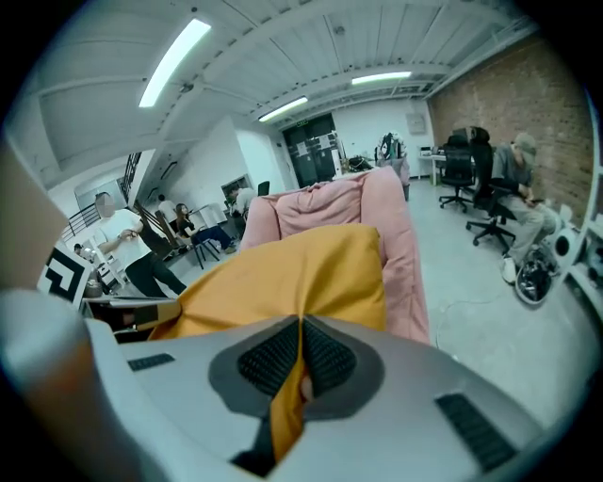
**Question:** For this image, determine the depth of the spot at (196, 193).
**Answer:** Depth: 11.6 feet.

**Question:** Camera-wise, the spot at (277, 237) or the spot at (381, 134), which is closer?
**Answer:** The closer one is the spot at (277, 237).

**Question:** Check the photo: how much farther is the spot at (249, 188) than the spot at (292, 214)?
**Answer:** It's 5.5 feet deeper.

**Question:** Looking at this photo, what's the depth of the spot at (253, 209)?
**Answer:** Estimated at 2.0 feet.

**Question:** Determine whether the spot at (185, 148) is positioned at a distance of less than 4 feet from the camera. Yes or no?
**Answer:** No.

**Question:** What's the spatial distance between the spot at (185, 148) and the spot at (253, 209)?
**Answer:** ~14.9 feet

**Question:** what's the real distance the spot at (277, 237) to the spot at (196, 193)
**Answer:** About 14.8 feet.

